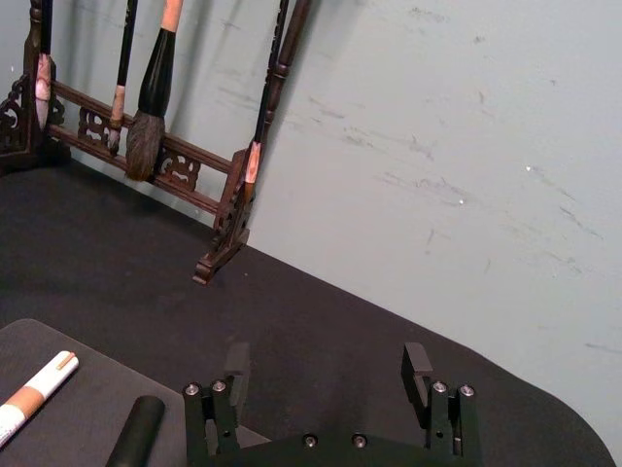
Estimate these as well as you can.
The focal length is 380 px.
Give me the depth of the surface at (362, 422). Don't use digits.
Twenty-nine centimetres
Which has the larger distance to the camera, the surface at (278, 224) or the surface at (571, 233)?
The surface at (278, 224)
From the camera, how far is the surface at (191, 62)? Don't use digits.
Forty centimetres
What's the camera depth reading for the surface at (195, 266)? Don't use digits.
Thirty-nine centimetres
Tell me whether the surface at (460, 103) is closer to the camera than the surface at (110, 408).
No
